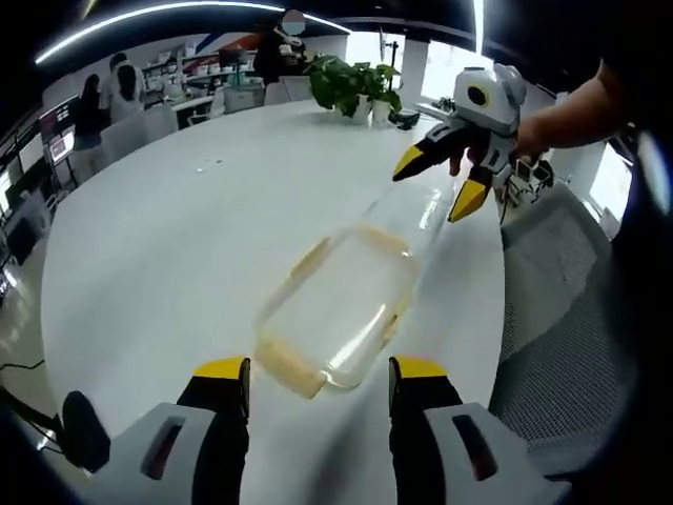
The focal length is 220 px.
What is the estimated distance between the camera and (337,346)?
0.588 ft

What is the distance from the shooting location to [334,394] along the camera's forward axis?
0.491ft

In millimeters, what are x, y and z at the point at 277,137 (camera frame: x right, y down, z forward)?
(-152, -335, 564)

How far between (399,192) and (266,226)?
0.796 feet

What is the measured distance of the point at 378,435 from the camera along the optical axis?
0.412 feet

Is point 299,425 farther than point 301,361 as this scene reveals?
No

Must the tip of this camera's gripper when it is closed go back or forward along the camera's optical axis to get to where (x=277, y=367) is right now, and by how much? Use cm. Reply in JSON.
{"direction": "forward", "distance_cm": 3.6}

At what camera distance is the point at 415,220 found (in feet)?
1.060

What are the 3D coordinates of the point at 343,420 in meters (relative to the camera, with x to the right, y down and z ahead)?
(0.010, 0.125, 0.134)

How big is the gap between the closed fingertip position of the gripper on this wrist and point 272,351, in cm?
7.1

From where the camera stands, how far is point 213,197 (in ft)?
1.069

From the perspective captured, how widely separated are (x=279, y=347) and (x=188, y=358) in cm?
8.5

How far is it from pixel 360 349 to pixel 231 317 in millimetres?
120

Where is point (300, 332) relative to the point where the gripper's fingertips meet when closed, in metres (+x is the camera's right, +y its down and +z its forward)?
(-0.024, 0.018, 0.061)

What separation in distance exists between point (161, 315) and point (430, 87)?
20.295 feet

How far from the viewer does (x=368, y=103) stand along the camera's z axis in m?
0.701

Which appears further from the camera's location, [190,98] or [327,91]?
[190,98]

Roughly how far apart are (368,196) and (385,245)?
11.9 cm

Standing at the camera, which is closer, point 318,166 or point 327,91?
point 318,166

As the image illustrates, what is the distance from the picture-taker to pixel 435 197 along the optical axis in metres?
0.390

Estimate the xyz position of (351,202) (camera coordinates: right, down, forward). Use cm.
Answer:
(3.3, -8.0, 33.7)

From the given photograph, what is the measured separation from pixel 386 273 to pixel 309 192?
0.615 ft

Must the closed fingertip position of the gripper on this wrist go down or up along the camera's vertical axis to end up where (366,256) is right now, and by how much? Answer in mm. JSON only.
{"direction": "up", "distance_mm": 49}

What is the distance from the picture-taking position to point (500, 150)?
168 mm

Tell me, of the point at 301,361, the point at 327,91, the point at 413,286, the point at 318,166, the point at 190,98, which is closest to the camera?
the point at 301,361

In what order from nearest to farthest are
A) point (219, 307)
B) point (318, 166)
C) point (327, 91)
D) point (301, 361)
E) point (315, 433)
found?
point (315, 433) < point (301, 361) < point (219, 307) < point (318, 166) < point (327, 91)

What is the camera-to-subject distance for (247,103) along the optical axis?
2.191 meters
